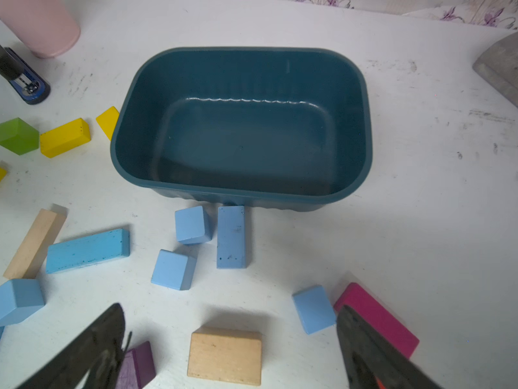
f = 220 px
Which sits nearest the claw tips: the pink block located at (374, 313) or the blue blocks located at (192, 224)? Should be the blue blocks.
